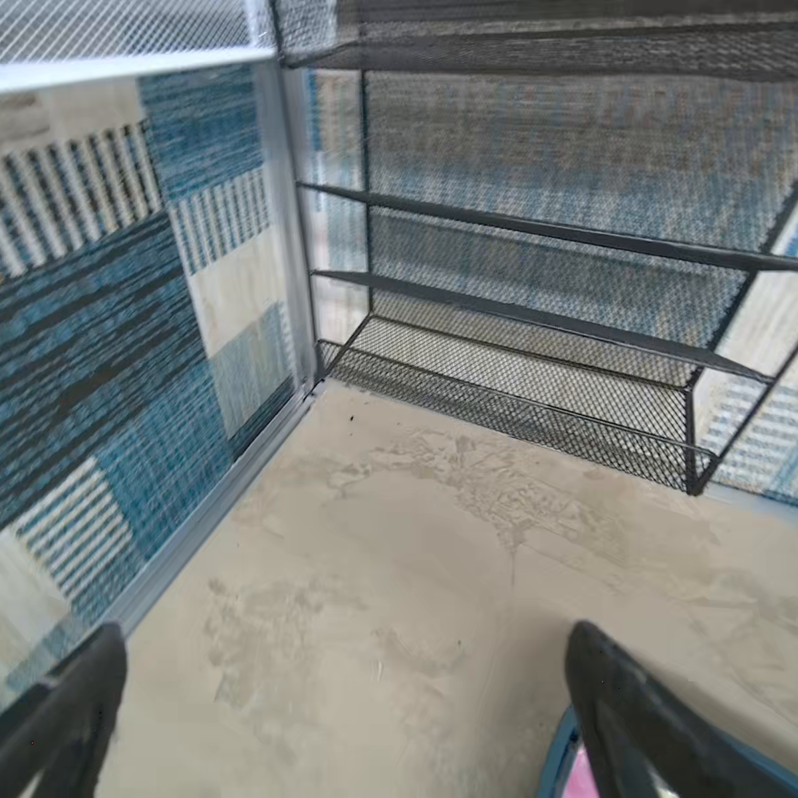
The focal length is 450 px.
how much the gripper must go left-right, up-down and front-back for touching the box @ (560, 755)? No need to be exact.
right: 12 cm, down: 21 cm, forward: 8 cm
